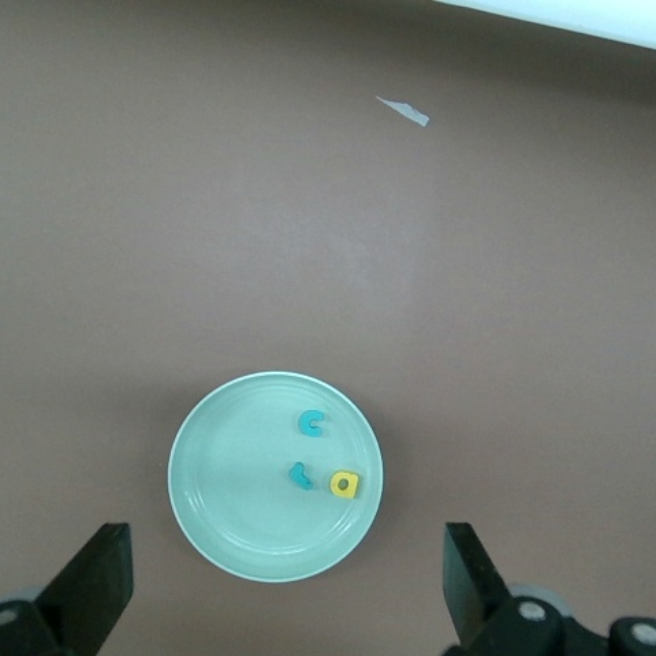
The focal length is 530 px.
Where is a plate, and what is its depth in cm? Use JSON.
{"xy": [246, 454], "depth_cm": 50.8}
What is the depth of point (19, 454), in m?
0.505
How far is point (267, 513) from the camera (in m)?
0.510
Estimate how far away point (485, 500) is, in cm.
52.1
